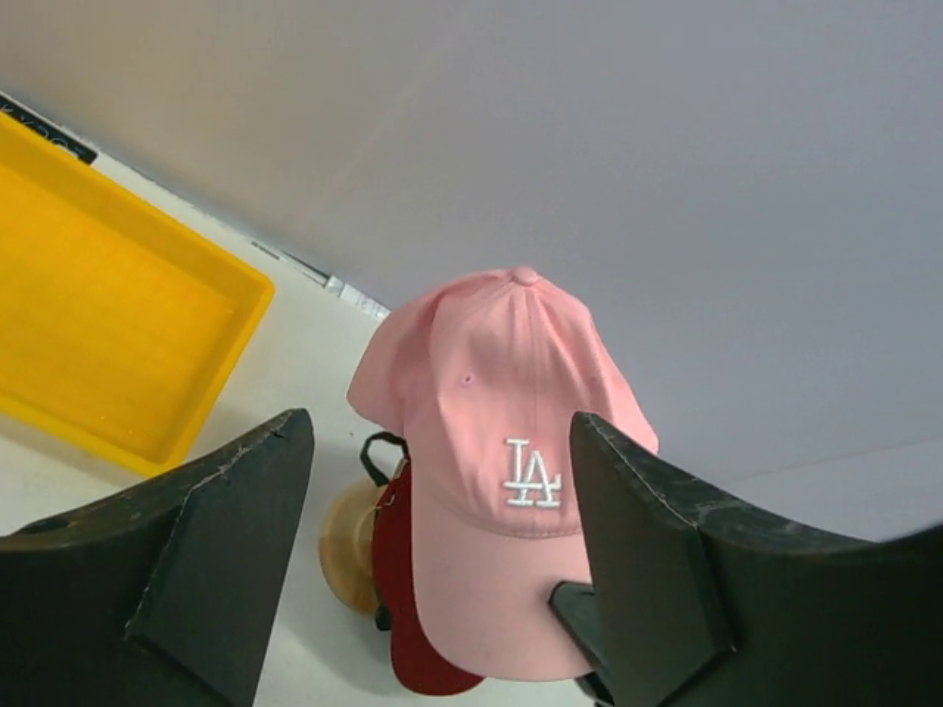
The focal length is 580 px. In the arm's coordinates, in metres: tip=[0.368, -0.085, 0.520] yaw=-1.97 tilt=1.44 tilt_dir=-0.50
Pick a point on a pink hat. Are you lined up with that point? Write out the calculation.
Pink hat: pixel (479, 371)
Spot straight below the gripper: (85, 604)
Gap right in the image ~ 0.105 m
Gap up in the image ~ 0.096 m
Image right, in the arm's axes = (cos(yaw), sin(yaw)) = (cos(-1.97), sin(-1.97)) = (-0.389, -0.921)
Image up, in the arm's axes = (-sin(yaw), cos(yaw)) = (0.921, -0.389)
Move = gap right * image right + gap up * image up = 0.105 * (-0.389, -0.921) + 0.096 * (0.921, -0.389) = (0.048, -0.134) m
Goal = tip + move = (0.368, -0.085) + (0.048, -0.134) = (0.416, -0.219) m
Length of the move = sqrt(0.048**2 + (-0.134)**2) = 0.142 m
Lined up (within 0.02 m)? 0.142 >= 0.02, so no
